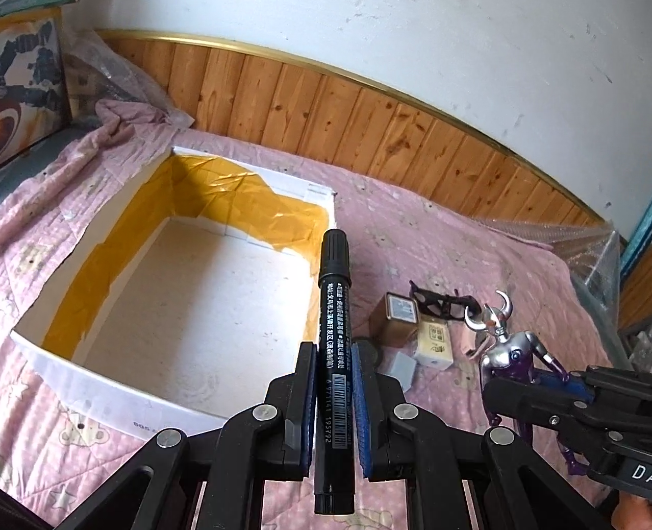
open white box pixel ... (96, 381)
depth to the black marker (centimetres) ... 13
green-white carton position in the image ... not in view
